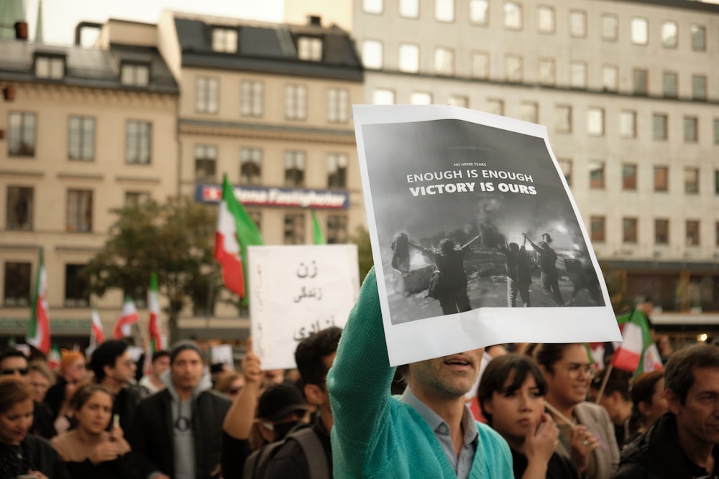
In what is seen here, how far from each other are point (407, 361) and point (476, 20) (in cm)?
5203

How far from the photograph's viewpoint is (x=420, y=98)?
5053 centimetres

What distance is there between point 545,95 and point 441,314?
52.8m

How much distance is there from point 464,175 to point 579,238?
0.34 meters

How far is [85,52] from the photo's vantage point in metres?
47.3

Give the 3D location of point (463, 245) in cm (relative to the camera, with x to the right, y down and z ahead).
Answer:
(25, 2, 225)

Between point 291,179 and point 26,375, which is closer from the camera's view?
point 26,375

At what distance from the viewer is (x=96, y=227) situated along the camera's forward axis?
45.2 meters

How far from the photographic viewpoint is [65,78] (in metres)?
45.1

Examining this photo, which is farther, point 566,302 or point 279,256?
point 279,256

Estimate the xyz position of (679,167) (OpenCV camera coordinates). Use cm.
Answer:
(1884, -424, 5550)

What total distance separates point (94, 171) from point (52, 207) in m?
2.63

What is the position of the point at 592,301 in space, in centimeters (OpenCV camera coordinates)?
(57, 15, 229)

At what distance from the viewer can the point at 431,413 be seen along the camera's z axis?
9.07 ft

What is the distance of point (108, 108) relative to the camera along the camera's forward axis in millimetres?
45719

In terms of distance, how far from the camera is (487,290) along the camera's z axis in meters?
2.20

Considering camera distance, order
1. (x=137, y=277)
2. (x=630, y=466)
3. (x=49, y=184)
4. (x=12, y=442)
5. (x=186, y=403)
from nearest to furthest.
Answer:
(x=630, y=466) < (x=12, y=442) < (x=186, y=403) < (x=137, y=277) < (x=49, y=184)

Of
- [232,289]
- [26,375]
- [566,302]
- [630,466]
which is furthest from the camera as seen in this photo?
[232,289]

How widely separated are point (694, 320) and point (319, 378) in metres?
52.4

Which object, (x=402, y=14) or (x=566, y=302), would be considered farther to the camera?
(x=402, y=14)

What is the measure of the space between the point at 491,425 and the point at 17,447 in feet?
8.99

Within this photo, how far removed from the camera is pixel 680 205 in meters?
55.0

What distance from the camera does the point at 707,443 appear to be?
12.5ft
